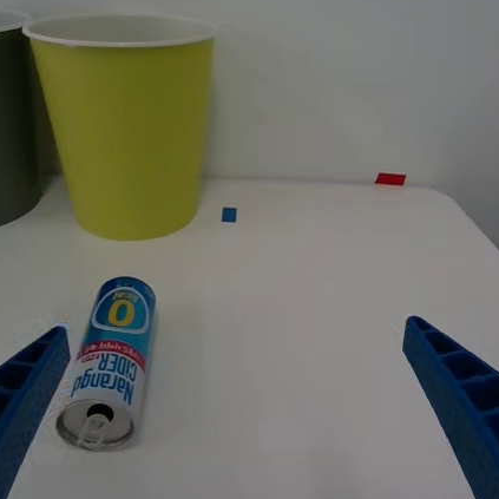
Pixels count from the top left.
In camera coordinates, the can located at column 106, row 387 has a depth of 30.4 centimetres.
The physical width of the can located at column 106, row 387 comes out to 5.1 centimetres.
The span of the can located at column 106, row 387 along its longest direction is 13.5 centimetres.
